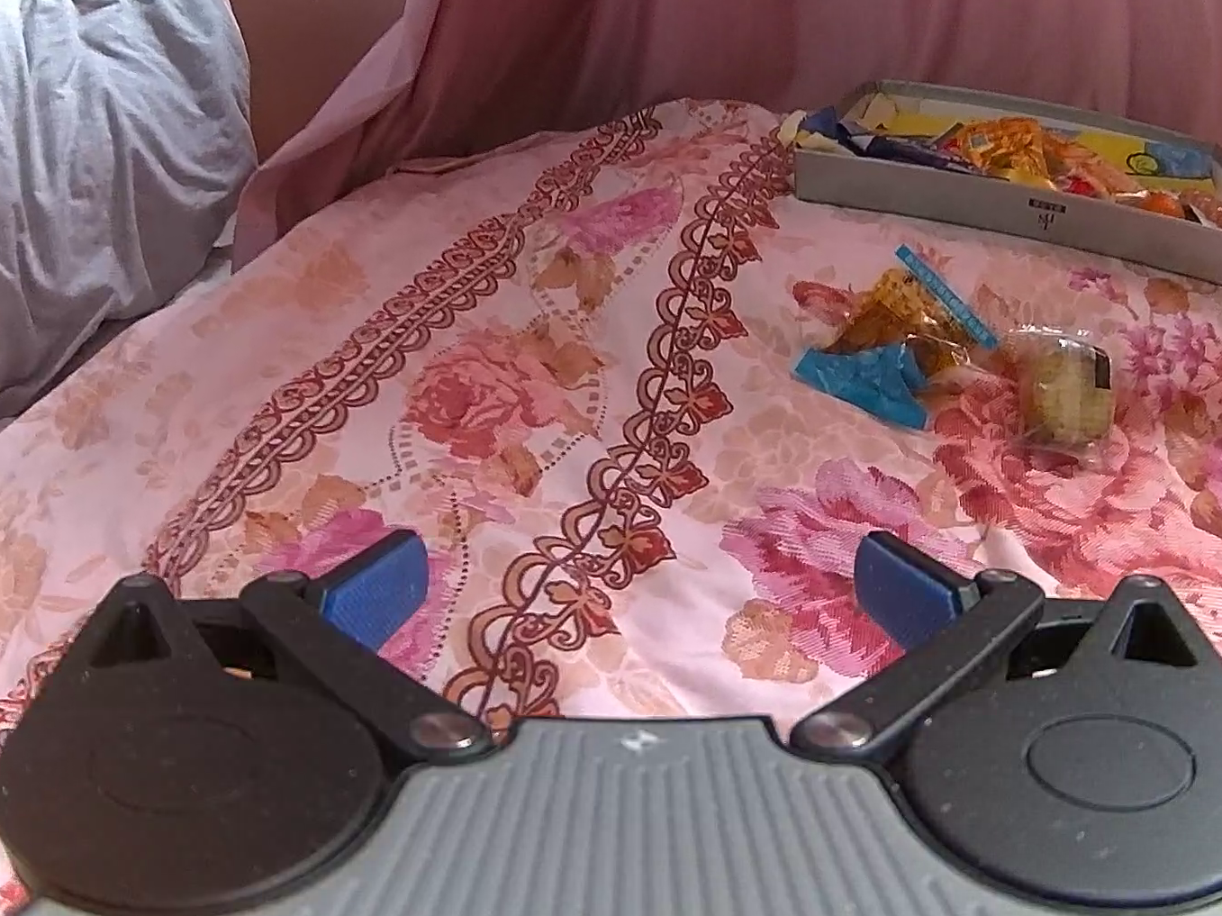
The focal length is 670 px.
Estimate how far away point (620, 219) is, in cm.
40.4
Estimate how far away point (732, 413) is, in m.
0.320
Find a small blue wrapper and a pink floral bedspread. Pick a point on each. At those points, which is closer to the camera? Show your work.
Small blue wrapper: pixel (879, 381), depth: about 31.3 cm
Pink floral bedspread: pixel (534, 357), depth: about 36.0 cm
Depths: 31.3 < 36.0
Closer: small blue wrapper
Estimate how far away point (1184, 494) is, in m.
0.250
